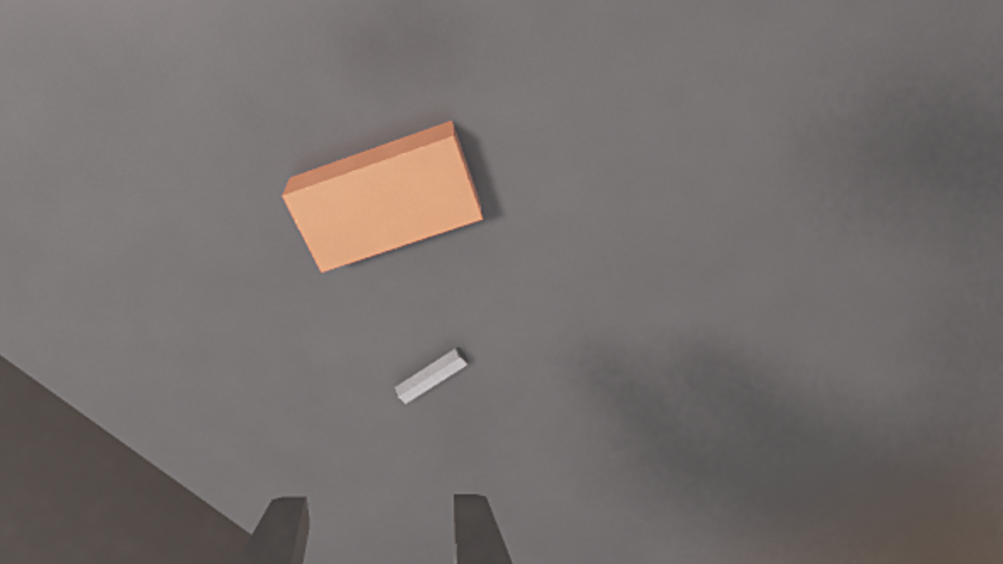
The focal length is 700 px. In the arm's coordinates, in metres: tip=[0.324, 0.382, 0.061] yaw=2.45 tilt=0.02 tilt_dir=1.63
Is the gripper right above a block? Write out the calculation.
Block: at (384, 198)
Going straight down, the gripper lands at: (398, 214)
Error right in the picture ≈ -0.005 m
Error up in the picture ≈ 0.006 m
Picture right, in the arm's axes = (cos(yaw), sin(yaw)) = (cos(2.45), sin(2.45)) = (-0.770, 0.638)
Picture up, in the arm's axes = (-sin(yaw), cos(yaw)) = (-0.638, -0.770)
Move = error right × picture right + error up × picture up = -0.005 × (-0.770, 0.638) + 0.006 × (-0.638, -0.770) = (0.000, -0.008) m
Goal = tip + move = (0.324, 0.382) + (0.000, -0.008) = (0.324, 0.374) m
Length of the move = √(0.000² + (-0.008)²) = 0.008 m
Lined up (within 0.02 m)? 0.008 < 0.02, so yes
